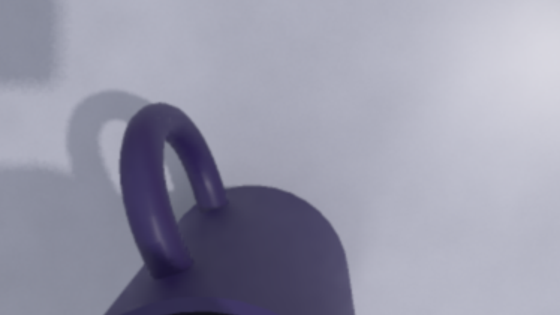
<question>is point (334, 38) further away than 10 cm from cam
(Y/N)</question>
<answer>Y</answer>
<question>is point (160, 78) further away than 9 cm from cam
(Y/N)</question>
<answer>Y</answer>
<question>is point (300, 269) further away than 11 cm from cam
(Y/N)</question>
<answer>Y</answer>
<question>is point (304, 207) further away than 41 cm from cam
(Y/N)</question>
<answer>N</answer>
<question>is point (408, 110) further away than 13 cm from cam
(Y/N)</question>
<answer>Y</answer>
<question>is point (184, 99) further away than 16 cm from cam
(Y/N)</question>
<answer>Y</answer>
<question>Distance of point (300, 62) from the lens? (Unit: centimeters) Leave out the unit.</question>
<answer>22.4</answer>
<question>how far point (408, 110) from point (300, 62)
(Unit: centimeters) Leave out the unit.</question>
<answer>4.1</answer>
